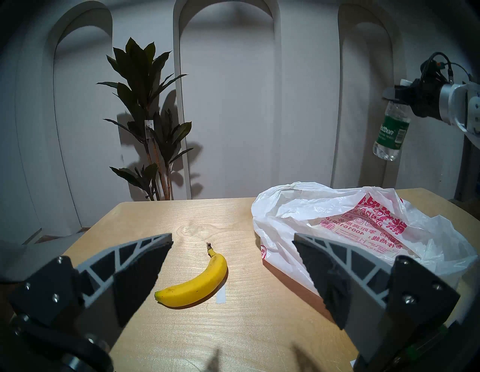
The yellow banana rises 3.0 cm from the table.
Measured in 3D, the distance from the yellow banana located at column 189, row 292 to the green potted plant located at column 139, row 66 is 123.7 cm.
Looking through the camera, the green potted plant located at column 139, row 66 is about 97.4 cm away.
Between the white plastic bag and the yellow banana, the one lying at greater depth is the white plastic bag.
